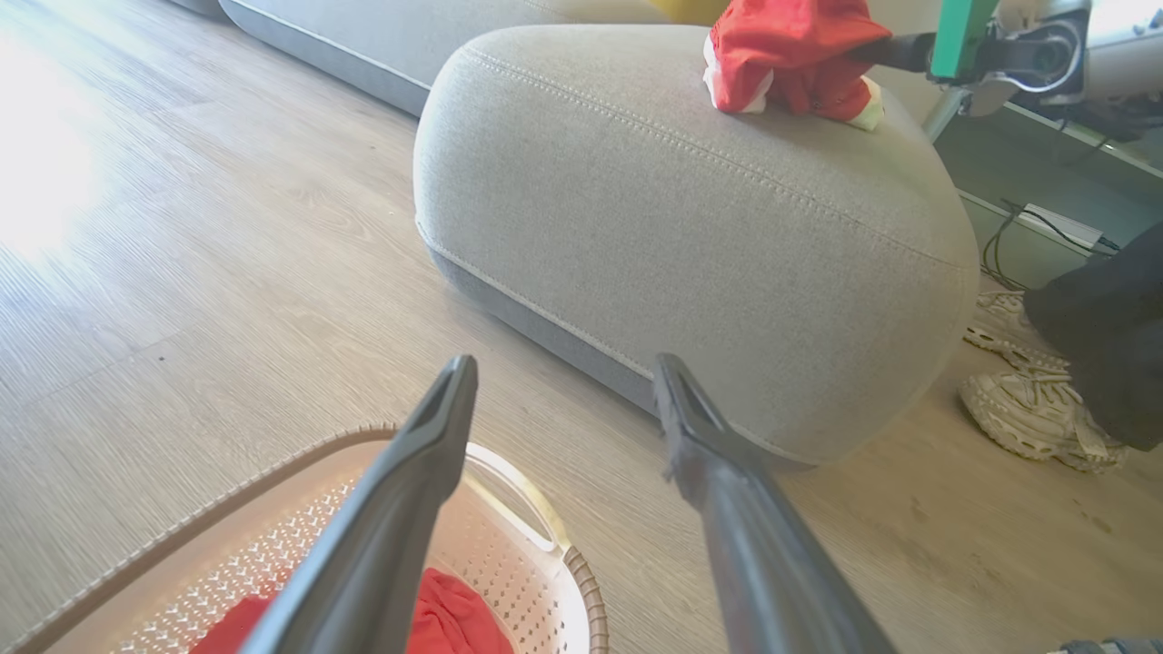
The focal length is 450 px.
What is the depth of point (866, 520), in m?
0.552
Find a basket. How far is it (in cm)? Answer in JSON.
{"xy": [545, 508], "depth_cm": 28.2}
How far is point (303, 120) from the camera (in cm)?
94.3
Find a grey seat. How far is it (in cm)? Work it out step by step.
Location: (681, 228)
Endpoints: (419, 124), (965, 325)
Size in the image = √((965 - 419)² + (325 - 124)²) = 582 px
True size ≈ 55.0 cm
Depth = focal length × true size / size in the image = 450 × 55.0 / 582 = 42.5 cm
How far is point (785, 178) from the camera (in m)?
0.357
